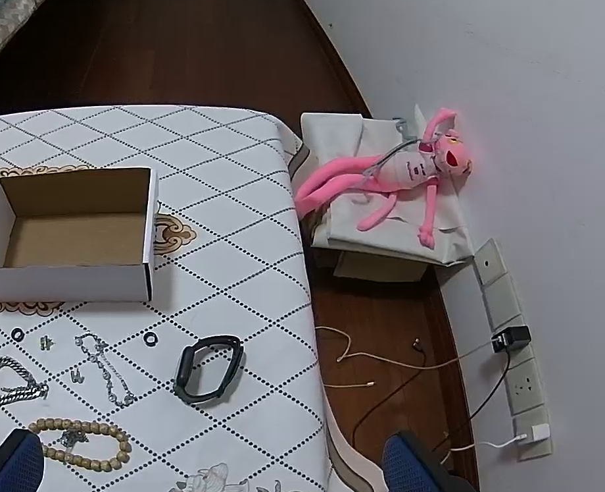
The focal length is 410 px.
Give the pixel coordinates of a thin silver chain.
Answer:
[105,367]

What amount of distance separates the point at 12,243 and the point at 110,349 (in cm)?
18.0

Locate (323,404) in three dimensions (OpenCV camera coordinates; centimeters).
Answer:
(2.5, 15.2, 37.6)

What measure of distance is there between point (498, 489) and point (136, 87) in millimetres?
1549

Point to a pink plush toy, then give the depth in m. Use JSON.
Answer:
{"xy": [408, 172], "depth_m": 0.896}

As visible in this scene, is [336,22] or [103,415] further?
[336,22]

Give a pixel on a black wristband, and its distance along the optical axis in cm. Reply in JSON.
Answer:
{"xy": [208, 369], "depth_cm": 35.7}

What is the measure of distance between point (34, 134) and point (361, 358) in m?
0.78

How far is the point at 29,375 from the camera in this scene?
0.30 meters

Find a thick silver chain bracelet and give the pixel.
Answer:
[11, 383]

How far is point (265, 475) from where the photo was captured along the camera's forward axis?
31.6 centimetres

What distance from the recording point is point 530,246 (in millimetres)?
692

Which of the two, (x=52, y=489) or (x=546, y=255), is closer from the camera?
(x=52, y=489)

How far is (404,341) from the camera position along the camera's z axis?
0.95 m

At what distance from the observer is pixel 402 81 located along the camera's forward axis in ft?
3.66

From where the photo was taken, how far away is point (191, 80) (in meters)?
1.35

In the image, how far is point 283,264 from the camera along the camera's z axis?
0.45 m

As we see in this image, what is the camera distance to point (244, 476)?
31.0 cm

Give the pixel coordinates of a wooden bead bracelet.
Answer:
[85, 446]

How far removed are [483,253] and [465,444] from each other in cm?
41.6

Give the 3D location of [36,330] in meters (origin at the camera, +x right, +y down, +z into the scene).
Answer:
(-0.256, 0.076, 0.326)

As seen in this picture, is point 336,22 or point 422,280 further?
point 336,22
